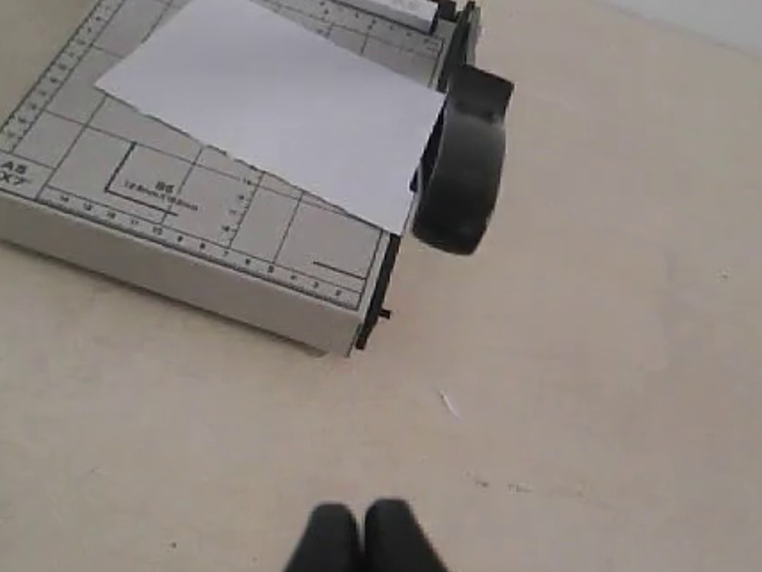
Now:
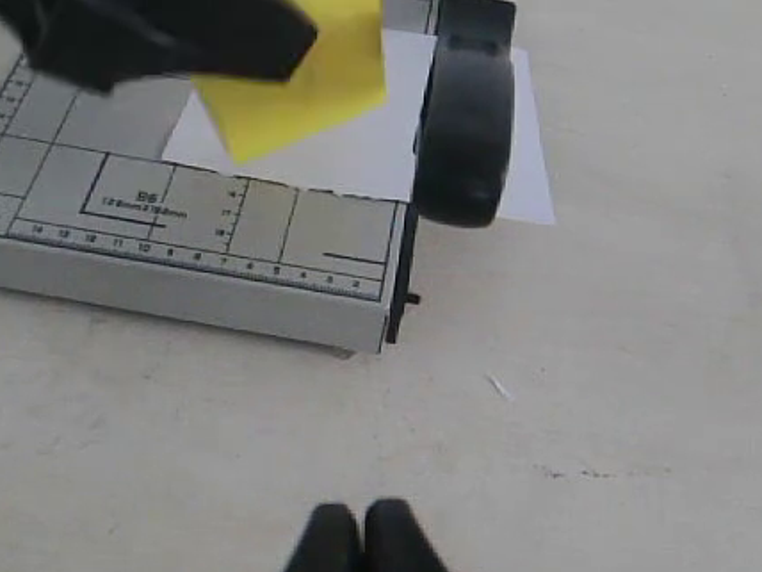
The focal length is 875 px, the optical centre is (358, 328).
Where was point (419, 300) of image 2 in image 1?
[390, 315]
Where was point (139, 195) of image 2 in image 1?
[158, 184]
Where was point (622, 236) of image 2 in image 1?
[572, 290]
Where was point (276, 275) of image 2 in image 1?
[270, 273]
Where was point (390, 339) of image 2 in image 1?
[360, 346]
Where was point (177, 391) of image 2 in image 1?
[164, 362]
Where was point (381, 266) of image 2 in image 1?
[362, 281]
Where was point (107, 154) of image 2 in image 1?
[134, 143]
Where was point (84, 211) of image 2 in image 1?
[108, 190]
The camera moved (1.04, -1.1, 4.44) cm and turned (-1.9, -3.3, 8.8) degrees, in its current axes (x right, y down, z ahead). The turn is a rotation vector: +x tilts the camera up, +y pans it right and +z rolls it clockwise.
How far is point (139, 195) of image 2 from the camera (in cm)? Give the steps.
Match in image 1: (158, 184)
Lens distortion: small
Corrected for the turn = (158, 184) rotated by (1.9, 3.3, -8.8) degrees = (188, 184)
Disparity in x = 188 - 139 = 49 px
Pixels from centre = 188 - 358 = -170 px
Depth = (focal length * move right - pixels from centre * move ahead) / disparity = (875 * 1.04 - (-170) * 4.44) / 49 = (910 - (-754.8)) / 49 = 1664.8 / 49 = 34.0 cm
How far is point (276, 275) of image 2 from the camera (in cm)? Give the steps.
Match in image 1: (270, 273)
Lens distortion: small
Corrected for the turn = (270, 273) rotated by (1.9, 3.3, -8.8) degrees = (311, 254)
Disparity in x = 311 - 276 = 35 px
Pixels from centre = 311 - 358 = -47 px
Depth = (focal length * move right - pixels from centre * move ahead) / disparity = (875 * 1.04 - (-47) * 4.44) / 35 = (910 - (-208.68)) / 35 = 1118.68 / 35 = 32.0 cm
